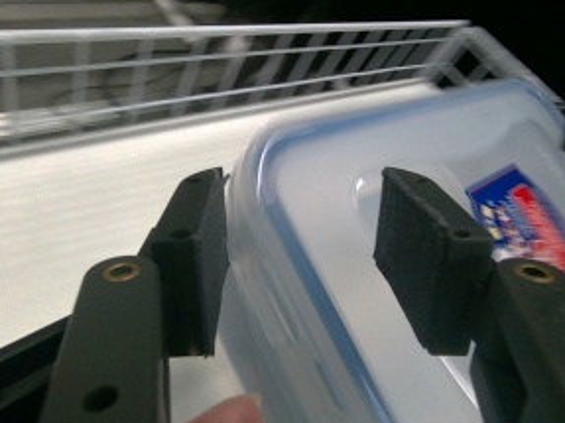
By how much does the camera's distance to the spot at pixel x=471, y=278 exceed its distance to the spot at pixel x=126, y=329? Answer: Roughly 2.1 cm.
At what distance from the camera does the spot at pixel x=154, y=286 appear? Answer: Roughly 7.1 cm.
how far away is the spot at pixel x=481, y=333 from the camera in this shot Answer: Roughly 8.2 cm.
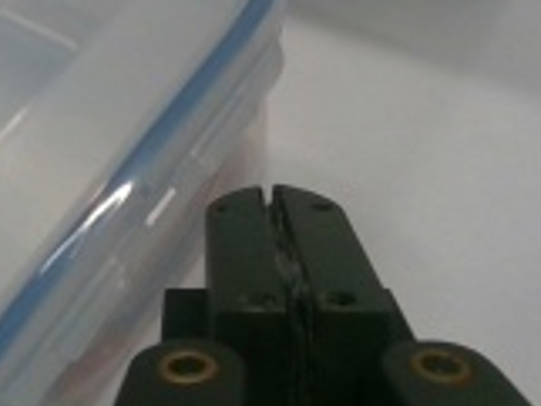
By how much does the camera's distance to the spot at pixel x=122, y=58 exceed its distance to the spot at pixel x=330, y=327? Answer: Roughly 5.7 cm.
At what distance from the camera does the spot at pixel x=351, y=347 appear? Answer: Roughly 8.1 cm.
how far away is the spot at pixel x=502, y=179 from the camera in this shot Answer: Roughly 20.2 cm.
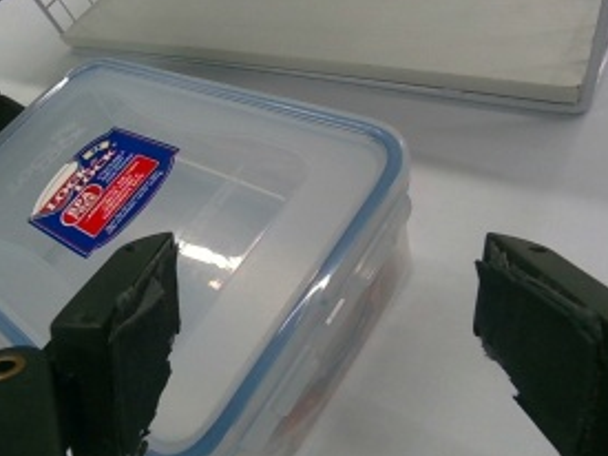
At what distance from the camera does the box seen at x=261, y=215 appear? Answer: Roughly 14.7 cm.
how far away is the spot at pixel x=160, y=182 from the camera in this shot Answer: Roughly 16.7 cm.
